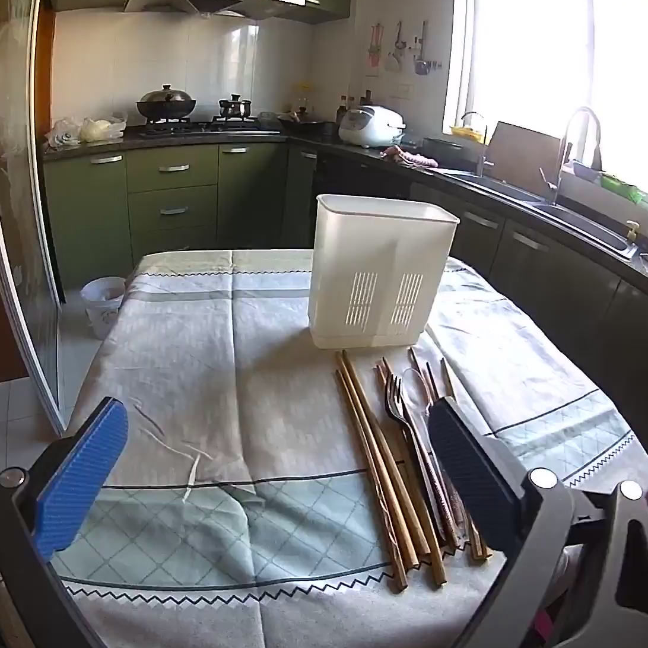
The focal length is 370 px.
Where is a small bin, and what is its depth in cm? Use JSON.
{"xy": [380, 253], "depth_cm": 34.1}
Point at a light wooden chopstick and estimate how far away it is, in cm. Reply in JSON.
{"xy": [416, 536], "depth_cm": 20.6}
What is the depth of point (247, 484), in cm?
24.9
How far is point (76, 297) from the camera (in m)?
1.722
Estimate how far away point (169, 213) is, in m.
1.759
